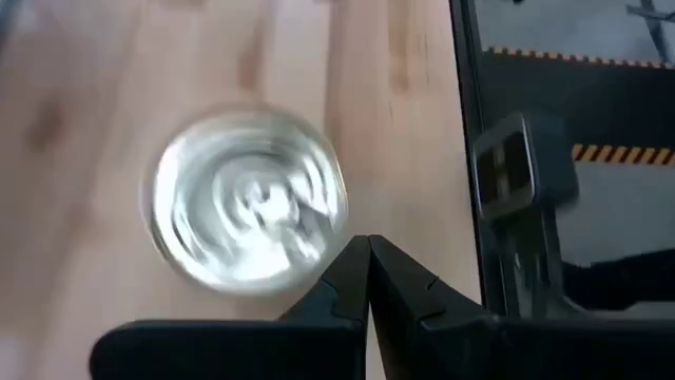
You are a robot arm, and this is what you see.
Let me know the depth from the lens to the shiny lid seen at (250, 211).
I'd estimate 6.6 in.
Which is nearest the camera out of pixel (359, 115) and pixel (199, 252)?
I'd say pixel (199, 252).
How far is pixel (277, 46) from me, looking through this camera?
Close to 9.0 in.
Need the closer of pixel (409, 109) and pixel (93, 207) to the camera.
Looks like pixel (93, 207).
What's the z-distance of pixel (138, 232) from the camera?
Its depth is about 7.0 in.
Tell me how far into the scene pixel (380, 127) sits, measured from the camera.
Around 8.7 in.
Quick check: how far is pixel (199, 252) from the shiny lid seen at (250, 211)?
Just about 1.2 in.
